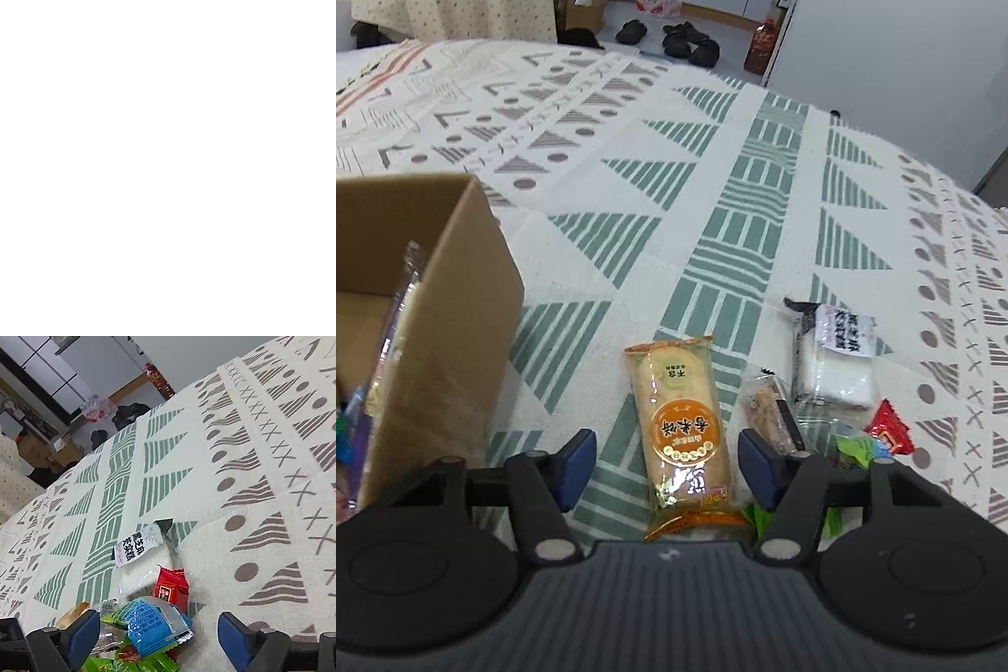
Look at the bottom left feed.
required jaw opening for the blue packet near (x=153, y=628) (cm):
3.4
